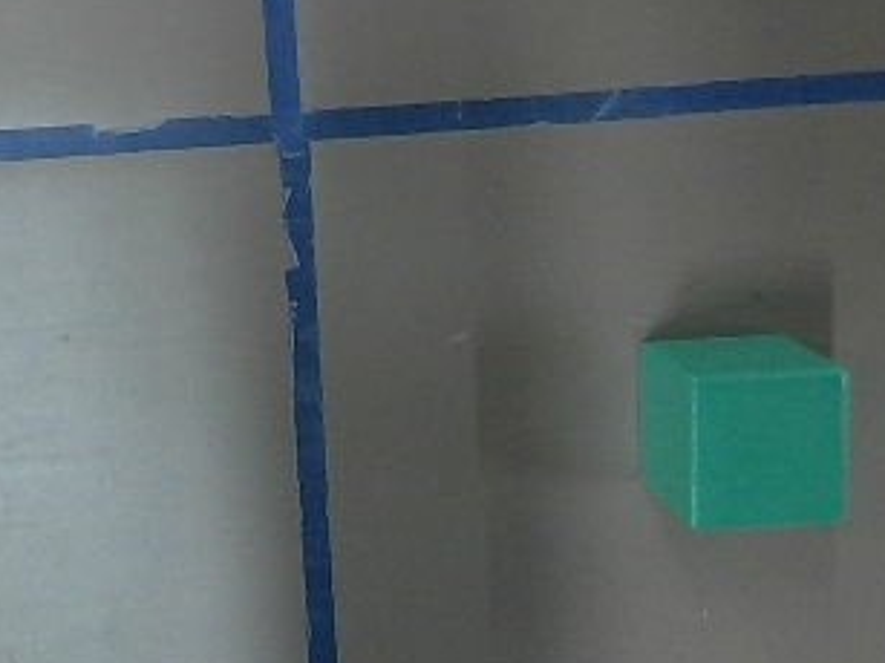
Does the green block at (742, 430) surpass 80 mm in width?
No.
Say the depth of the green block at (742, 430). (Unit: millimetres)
Looks like 405 mm.
